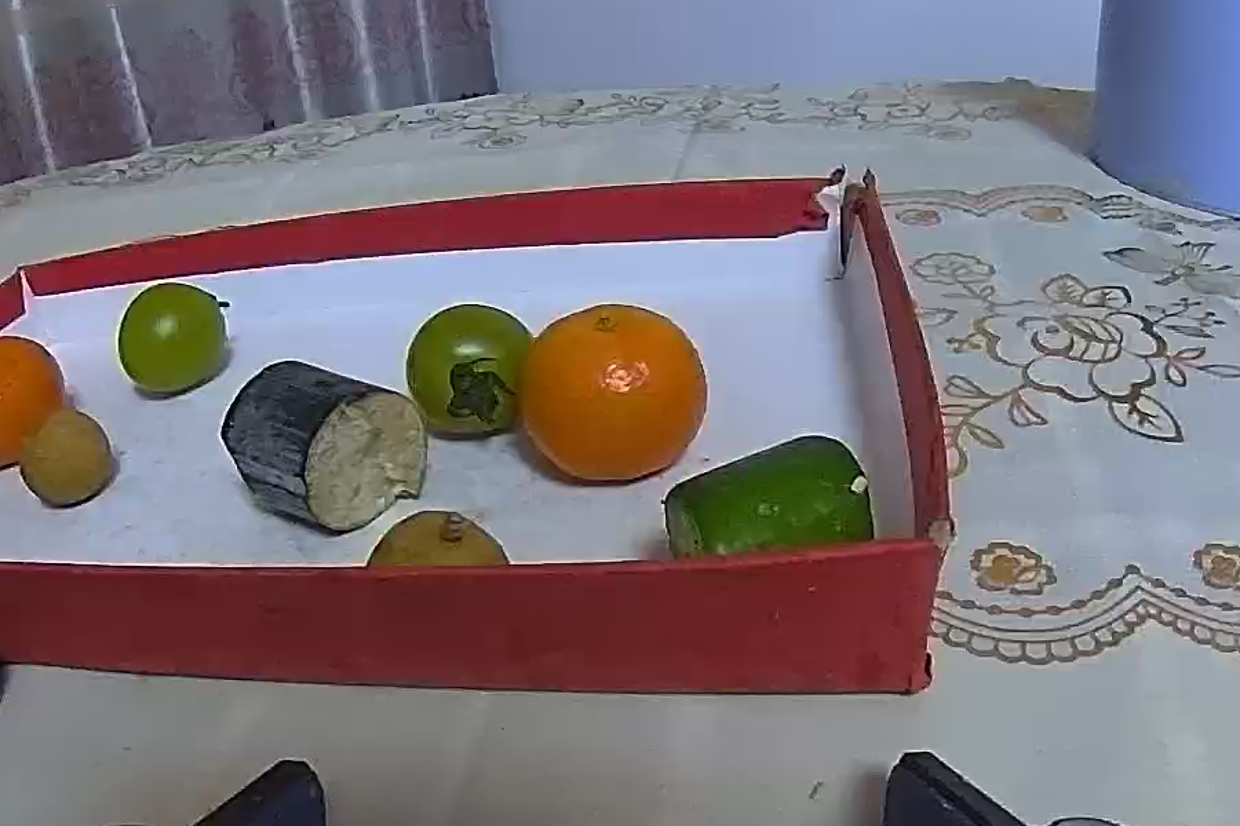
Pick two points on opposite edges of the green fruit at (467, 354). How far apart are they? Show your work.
True size ≈ 3.3 cm
Edge pixels: (454, 433), (476, 304)
Size in the image = √((476 - 454)² + (433 - 304)²) = 131 px
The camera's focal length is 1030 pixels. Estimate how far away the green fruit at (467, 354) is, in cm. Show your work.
Depth = focal length · true size / size in the image = 1030 · 3.3 / 131 = 25.9 cm
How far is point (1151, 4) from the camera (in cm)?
36.2
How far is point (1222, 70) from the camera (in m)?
0.348
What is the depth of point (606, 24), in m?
1.148
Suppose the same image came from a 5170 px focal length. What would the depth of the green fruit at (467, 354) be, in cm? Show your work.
Depth = focal length · true size / size in the image = 5170 · 3.3 / 131 = 130.2 cm
